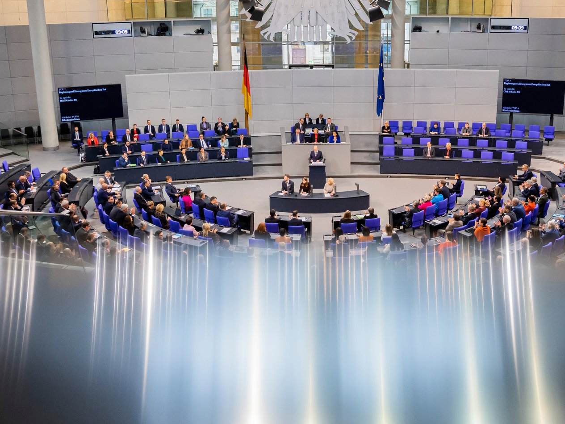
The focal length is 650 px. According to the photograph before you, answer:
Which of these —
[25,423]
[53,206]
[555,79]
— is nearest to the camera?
[25,423]

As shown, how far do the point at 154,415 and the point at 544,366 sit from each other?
2952 millimetres

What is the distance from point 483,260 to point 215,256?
3856mm

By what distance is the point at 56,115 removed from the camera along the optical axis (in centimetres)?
2258

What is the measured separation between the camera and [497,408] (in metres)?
4.63

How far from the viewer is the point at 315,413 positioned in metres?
4.74

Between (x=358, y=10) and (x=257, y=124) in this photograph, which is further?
(x=257, y=124)

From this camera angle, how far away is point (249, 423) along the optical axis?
15.4ft

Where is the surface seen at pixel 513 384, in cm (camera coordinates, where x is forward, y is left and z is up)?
(481, -172, -128)

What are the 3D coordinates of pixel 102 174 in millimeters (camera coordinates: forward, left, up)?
(18205, 4950, 1049)

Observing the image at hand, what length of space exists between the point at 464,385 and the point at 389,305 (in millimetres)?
1305

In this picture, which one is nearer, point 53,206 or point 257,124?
point 53,206

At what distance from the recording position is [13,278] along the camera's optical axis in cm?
645

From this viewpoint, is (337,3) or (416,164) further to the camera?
(416,164)

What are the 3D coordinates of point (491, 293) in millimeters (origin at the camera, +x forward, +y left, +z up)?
(6079, -1967, -771)

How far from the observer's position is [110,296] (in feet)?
20.8

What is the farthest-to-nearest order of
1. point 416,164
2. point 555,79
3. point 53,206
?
point 555,79 → point 416,164 → point 53,206

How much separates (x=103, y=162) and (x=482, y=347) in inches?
575

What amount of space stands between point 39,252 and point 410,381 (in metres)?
4.29

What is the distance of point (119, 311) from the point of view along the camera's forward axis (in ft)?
19.7

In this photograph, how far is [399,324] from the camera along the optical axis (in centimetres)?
568

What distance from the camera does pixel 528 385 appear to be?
478 centimetres

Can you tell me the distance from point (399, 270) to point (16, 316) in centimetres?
384
